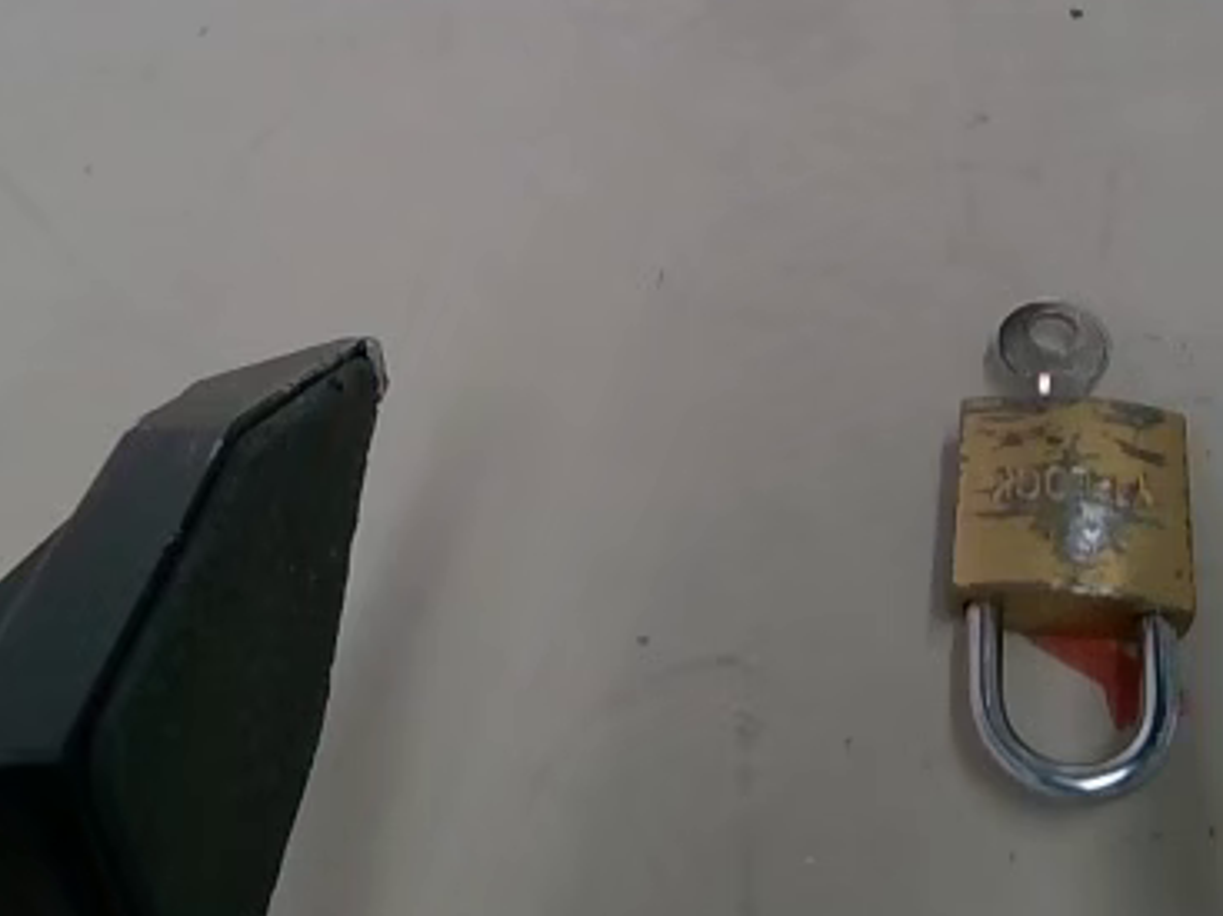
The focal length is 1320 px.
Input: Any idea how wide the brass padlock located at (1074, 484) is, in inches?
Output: 0.9 in wide.
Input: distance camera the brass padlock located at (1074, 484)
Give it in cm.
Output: Estimated at 12.9 cm.
